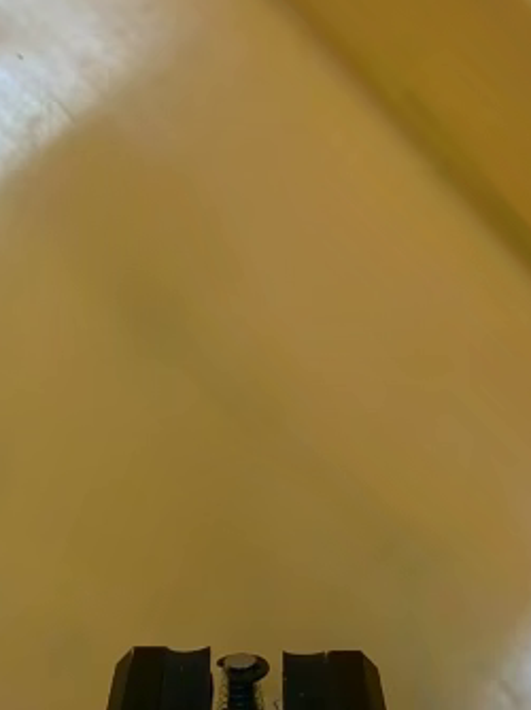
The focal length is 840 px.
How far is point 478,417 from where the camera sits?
0.20 m

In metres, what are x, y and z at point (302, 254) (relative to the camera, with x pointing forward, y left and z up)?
(0.188, -0.008, 0.023)

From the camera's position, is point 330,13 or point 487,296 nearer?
point 330,13

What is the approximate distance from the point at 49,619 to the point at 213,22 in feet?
0.45

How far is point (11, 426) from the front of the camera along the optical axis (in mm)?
180

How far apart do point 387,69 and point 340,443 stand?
84 millimetres

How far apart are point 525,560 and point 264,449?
0.231 ft

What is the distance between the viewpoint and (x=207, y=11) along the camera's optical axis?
0.584ft

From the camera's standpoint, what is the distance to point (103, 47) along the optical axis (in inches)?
6.89

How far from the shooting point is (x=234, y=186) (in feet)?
0.60

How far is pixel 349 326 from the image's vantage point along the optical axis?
19.1cm

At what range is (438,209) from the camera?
19.2 centimetres

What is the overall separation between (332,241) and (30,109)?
7.2cm

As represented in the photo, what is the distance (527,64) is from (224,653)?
0.459 feet

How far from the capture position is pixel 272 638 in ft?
0.64

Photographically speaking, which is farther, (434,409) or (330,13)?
(434,409)

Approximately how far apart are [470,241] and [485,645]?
0.317 ft

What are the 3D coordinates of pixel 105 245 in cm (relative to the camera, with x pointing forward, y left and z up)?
(18.0, 3.5, 2.4)

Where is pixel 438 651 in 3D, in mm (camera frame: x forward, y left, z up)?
(204, -41, -70)

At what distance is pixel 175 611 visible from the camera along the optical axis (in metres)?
0.19
